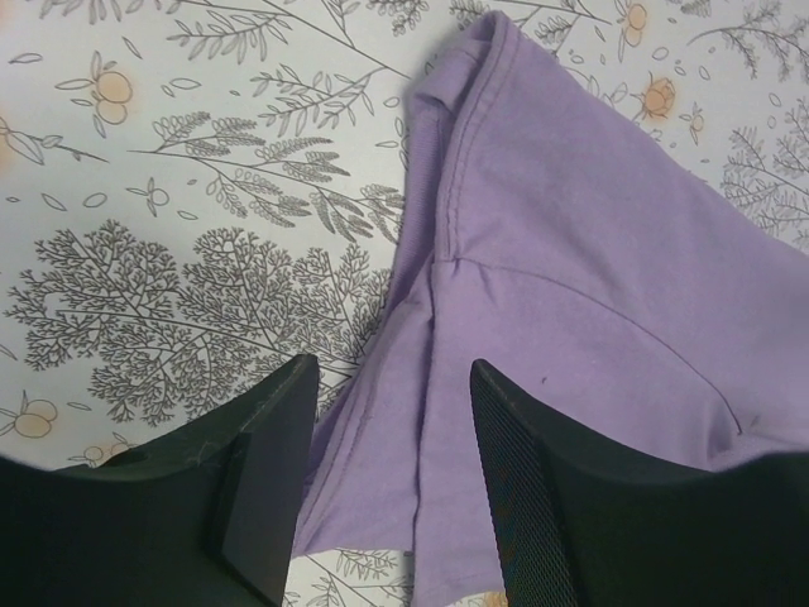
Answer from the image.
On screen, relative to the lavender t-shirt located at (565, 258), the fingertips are lower.
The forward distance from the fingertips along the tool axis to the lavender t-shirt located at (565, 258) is 8.7 centimetres.
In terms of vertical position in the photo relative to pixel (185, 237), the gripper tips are further down.
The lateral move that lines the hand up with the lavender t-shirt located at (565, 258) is 8.2 centimetres right.
